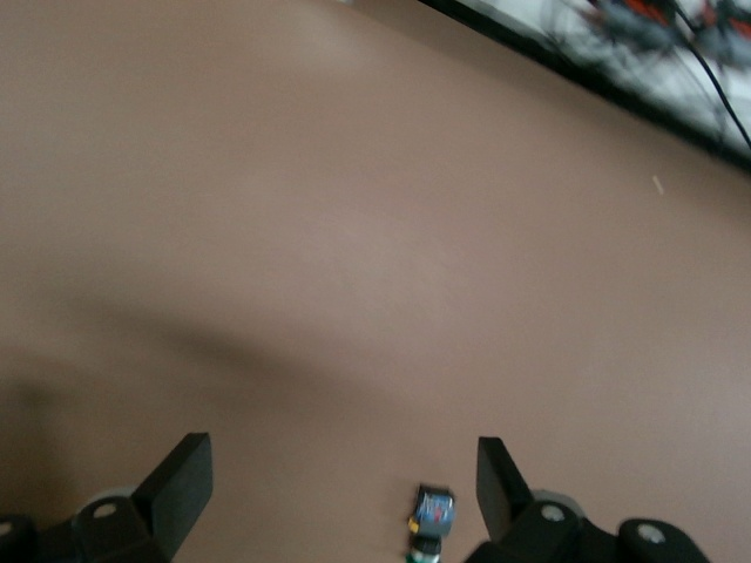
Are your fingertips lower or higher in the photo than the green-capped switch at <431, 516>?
higher
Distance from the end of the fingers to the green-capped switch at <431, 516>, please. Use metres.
0.333
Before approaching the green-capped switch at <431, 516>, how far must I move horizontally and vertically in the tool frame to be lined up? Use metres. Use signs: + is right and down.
(0.065, 0.201)
